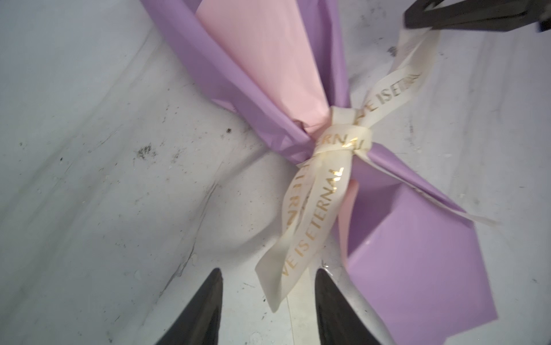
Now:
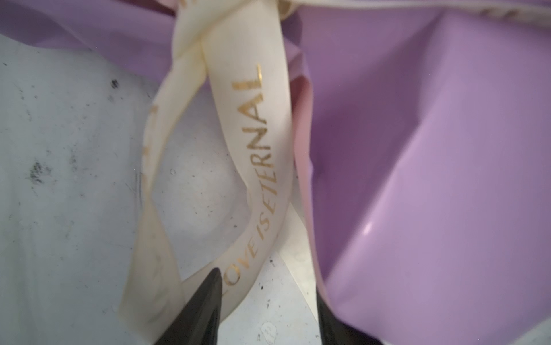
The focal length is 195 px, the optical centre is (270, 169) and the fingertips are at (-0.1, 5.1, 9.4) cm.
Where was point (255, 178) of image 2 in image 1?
[311, 215]
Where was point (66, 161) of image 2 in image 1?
[170, 154]
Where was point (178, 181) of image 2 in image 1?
[239, 200]
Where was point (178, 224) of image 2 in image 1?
[225, 228]
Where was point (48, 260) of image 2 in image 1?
[107, 212]
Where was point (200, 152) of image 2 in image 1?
[261, 189]
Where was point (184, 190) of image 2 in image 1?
[240, 207]
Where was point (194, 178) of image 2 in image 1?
[250, 203]
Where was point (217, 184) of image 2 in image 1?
[264, 213]
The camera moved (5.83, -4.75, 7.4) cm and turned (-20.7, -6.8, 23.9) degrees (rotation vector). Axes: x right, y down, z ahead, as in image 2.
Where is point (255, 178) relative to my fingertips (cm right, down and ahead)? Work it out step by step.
Same point in image 1: (311, 215)
Lens distortion: small
Corrected for the turn = (311, 215) rotated by (20.7, 6.8, -23.9) degrees = (336, 120)
Parallax in x = 336 - 255 = 81 px
Pixels from centre = 336 - 270 = 66 px
Depth = (focal length * move right - pixels from centre * move ahead) / parallax = (195 * 5.83 - 66 * 7.4) / 81 = (1136.85 - 488.4) / 81 = 648.45 / 81 = 8.0 cm
Right of the camera = (x - centre x) * depth / focal length = (255 - 270) * 8.0 / 195 = -0.6 cm
Down from the camera = (y - centre y) * depth / focal length = (178 - 169) * 8.0 / 195 = 0.4 cm
Offset = (right, down, depth) - fingertips = (-0.6, 0.4, 8.0) - (-0.1, 5.1, 9.4) = (-0.5, -4.7, -1.4) cm
Between the fingers? no
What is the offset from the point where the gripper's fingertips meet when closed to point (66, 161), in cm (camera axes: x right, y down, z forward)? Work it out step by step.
Same point in image 1: (170, 154)
Lens distortion: small
Corrected for the turn = (170, 154) rotated by (20.7, 6.8, -23.9) degrees = (181, 122)
Parallax in x = 181 - 66 = 115 px
Pixels from centre = 181 - 270 = -89 px
Depth = (focal length * move right - pixels from centre * move ahead) / parallax = (195 * 5.83 - (-89) * 7.4) / 115 = (1136.85 - (-658.6)) / 115 = 1795.45 / 115 = 15.6 cm
Right of the camera = (x - centre x) * depth / focal length = (66 - 270) * 15.6 / 195 = -16.3 cm
Down from the camera = (y - centre y) * depth / focal length = (161 - 169) * 15.6 / 195 = -0.6 cm
Offset = (right, down, depth) - fingertips = (-16.3, -0.6, 15.6) - (-0.1, 5.1, 9.4) = (-16.2, -5.7, 6.2) cm
Between the fingers? no
